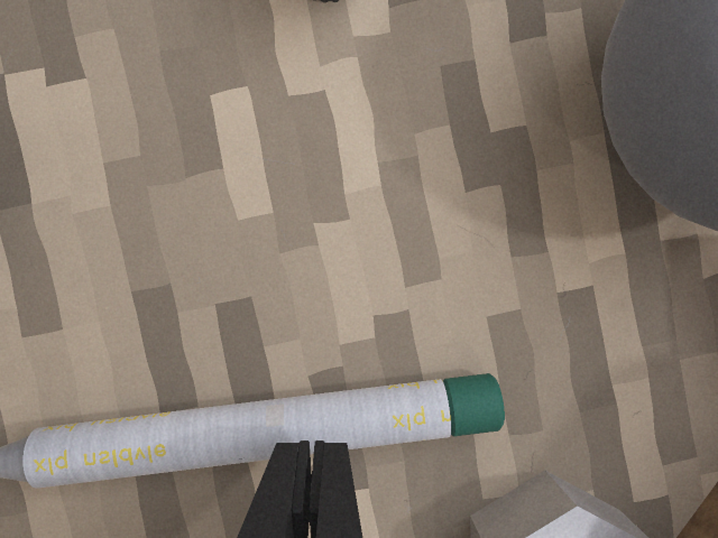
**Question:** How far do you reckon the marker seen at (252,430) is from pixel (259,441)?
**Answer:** 0.3 cm

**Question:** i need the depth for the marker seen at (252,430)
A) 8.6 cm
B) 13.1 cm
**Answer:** B

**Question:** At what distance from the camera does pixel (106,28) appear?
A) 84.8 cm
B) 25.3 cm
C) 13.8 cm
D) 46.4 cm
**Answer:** C

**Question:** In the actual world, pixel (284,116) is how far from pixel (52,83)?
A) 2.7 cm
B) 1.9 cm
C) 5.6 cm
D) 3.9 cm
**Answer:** C

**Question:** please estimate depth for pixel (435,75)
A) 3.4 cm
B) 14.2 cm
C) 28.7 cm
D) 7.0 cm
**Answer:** B

